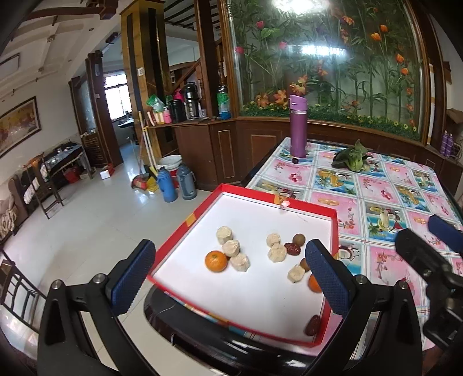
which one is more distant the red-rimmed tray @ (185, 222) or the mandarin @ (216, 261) the red-rimmed tray
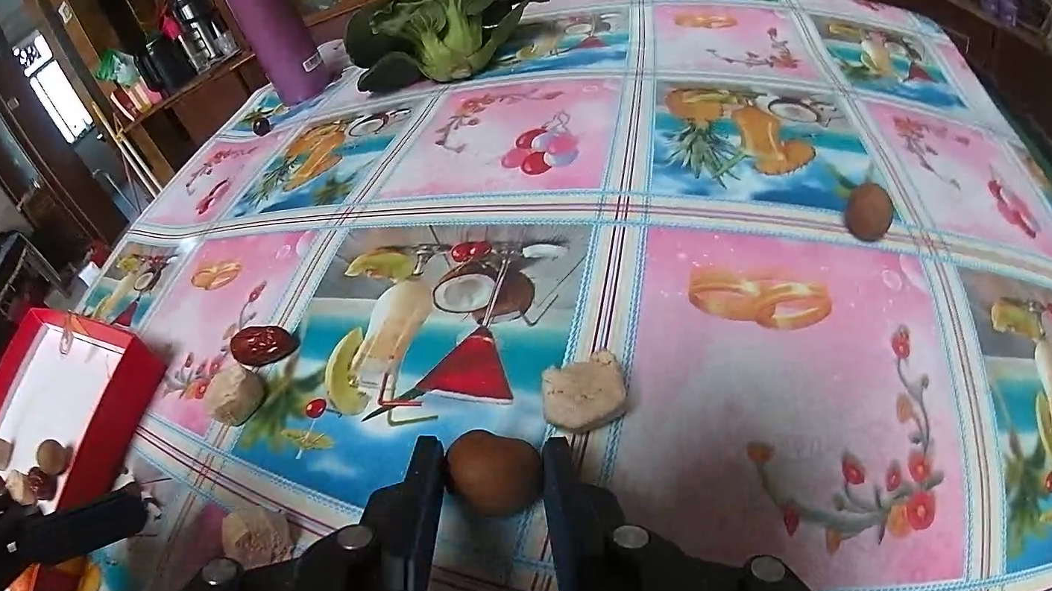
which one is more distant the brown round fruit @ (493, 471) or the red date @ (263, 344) the red date
